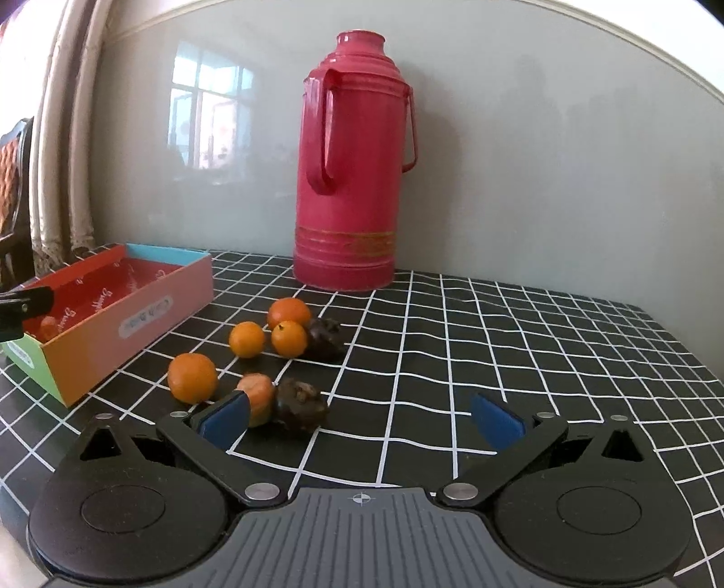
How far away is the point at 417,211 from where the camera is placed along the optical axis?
1.749 feet

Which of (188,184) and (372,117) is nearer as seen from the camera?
(372,117)

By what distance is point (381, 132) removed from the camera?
0.373 m

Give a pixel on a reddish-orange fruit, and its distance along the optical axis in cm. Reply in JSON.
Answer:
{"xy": [258, 393], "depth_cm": 20.5}

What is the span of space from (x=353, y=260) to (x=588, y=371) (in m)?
0.315

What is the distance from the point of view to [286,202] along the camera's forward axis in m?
0.562

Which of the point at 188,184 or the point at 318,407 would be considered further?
the point at 188,184

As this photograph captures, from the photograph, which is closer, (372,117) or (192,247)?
(372,117)

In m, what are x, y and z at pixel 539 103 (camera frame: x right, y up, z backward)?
(0.292, 0.346, -0.427)

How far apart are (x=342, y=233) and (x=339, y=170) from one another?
8.0 centimetres

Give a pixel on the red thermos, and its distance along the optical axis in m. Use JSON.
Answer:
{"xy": [351, 180], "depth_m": 0.390}

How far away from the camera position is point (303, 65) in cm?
46.3

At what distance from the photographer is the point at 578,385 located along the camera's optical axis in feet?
0.912

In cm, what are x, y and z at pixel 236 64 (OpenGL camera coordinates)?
(-23.5, 46.0, -47.2)

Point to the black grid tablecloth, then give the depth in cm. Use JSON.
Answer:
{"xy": [520, 343], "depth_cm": 35.0}

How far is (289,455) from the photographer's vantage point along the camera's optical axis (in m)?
0.192

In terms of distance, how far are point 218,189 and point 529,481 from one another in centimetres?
65.7

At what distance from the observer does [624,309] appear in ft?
1.589

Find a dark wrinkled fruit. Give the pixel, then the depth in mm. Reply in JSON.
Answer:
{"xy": [301, 406], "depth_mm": 202}

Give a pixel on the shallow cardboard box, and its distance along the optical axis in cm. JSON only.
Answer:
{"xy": [150, 289], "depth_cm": 27.0}

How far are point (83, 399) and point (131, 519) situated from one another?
9.73 inches

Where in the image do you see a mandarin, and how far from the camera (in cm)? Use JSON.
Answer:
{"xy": [192, 371], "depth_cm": 21.3}

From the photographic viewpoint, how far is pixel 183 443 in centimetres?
6.9
